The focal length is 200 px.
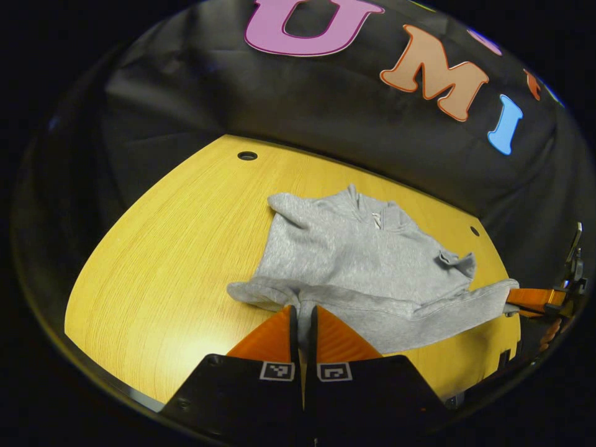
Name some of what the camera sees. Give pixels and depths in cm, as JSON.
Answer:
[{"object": "yellow tabletop", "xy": [170, 261], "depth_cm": 23.8}, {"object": "black cloth wall", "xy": [282, 105], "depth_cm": 40.9}]

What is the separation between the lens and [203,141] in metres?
0.507

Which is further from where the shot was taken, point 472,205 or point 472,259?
point 472,205

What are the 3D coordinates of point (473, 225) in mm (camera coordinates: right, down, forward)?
(674, 5, 544)

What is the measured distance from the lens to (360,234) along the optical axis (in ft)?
1.048

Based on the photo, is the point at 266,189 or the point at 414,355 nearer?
the point at 414,355

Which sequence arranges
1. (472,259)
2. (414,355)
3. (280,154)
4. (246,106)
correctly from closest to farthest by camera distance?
(414,355)
(472,259)
(246,106)
(280,154)

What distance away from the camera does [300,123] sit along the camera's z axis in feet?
1.477

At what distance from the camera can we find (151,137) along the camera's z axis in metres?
0.413

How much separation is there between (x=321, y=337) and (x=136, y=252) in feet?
0.958

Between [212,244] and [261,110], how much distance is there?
38.9 centimetres

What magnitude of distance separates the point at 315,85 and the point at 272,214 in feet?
1.161

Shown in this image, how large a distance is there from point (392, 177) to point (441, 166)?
17.2 cm

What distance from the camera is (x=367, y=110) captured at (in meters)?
0.393

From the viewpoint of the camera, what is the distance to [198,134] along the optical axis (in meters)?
0.482

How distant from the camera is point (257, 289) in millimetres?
184

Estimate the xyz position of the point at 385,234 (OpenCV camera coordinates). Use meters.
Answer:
(0.161, 0.024, 0.338)

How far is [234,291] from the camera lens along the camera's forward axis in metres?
0.199
